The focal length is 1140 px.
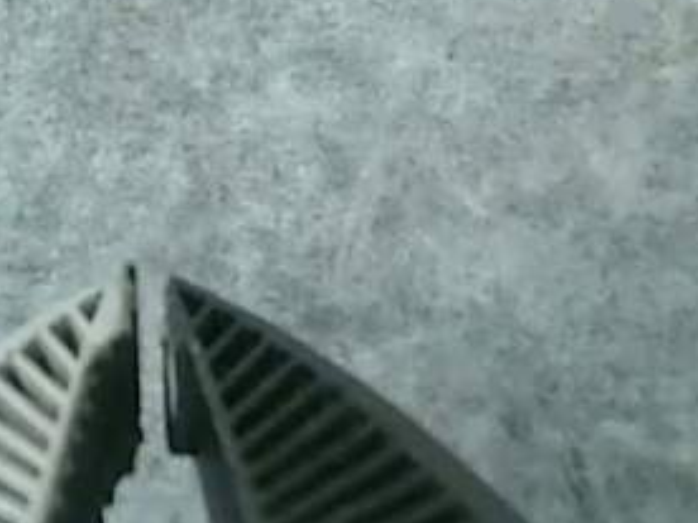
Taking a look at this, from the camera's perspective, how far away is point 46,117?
0.19m

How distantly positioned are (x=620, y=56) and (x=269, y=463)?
0.397ft

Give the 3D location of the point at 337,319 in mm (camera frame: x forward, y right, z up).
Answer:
(179, -2, -9)

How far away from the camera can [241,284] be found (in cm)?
18.0

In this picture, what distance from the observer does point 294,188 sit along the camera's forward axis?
185mm

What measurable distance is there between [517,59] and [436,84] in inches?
0.58

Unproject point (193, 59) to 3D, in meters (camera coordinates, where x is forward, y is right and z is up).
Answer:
(0.192, -0.027, 0.035)

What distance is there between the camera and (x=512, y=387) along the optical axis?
17.7 centimetres

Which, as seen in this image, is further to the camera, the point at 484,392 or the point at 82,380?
the point at 484,392

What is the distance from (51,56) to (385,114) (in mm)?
58

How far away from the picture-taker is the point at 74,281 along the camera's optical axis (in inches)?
7.03

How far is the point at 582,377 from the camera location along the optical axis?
0.18 meters

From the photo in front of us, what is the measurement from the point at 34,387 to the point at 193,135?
0.282ft

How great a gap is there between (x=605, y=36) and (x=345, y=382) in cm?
11.0

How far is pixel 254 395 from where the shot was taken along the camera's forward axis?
110mm

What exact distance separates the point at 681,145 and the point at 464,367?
2.08 inches

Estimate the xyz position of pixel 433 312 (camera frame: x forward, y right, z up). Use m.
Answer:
(0.180, 0.013, -0.008)

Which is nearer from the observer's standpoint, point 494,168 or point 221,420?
point 221,420

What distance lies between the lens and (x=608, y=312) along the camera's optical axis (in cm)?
18.2

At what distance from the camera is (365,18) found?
0.20 metres

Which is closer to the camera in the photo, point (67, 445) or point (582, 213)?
point (67, 445)
